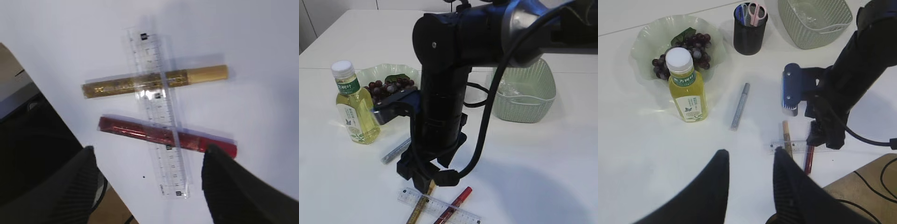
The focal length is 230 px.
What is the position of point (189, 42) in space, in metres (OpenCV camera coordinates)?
(0.033, -0.051, 0.192)

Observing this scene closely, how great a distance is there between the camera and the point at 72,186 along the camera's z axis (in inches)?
3.37

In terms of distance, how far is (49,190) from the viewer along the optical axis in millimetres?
78

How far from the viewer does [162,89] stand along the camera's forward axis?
0.196m

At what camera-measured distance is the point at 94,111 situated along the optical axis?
0.228m

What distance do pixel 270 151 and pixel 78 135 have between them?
0.612 feet

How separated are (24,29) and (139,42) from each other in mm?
114

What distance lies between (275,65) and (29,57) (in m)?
0.220

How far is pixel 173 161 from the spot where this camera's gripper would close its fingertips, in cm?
10.5

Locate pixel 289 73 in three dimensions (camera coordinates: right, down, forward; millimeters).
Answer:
(112, -24, 186)

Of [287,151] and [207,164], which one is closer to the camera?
[207,164]

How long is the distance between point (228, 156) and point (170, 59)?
0.116 meters

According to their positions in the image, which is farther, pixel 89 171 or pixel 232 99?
pixel 232 99

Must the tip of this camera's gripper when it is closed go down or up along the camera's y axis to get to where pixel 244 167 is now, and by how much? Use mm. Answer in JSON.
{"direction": "down", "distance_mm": 35}

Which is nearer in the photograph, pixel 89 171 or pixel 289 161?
pixel 89 171

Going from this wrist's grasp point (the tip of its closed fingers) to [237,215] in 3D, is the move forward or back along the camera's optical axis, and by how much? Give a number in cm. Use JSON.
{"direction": "back", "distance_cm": 4.2}

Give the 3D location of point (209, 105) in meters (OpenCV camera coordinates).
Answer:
(0.053, 0.002, 0.206)

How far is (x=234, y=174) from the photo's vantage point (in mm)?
88

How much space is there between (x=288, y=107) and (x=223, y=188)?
0.454 ft

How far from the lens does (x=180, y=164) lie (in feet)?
0.718

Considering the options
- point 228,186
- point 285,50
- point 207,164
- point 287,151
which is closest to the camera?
point 228,186

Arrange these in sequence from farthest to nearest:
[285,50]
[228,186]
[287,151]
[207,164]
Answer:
[287,151]
[285,50]
[207,164]
[228,186]

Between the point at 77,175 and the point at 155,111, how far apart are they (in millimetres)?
125

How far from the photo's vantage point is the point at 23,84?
2.058ft

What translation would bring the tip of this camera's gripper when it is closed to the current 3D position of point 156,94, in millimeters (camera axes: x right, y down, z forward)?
(6, -33, 77)

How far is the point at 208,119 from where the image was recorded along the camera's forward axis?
0.210 m

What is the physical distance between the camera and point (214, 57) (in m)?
0.192
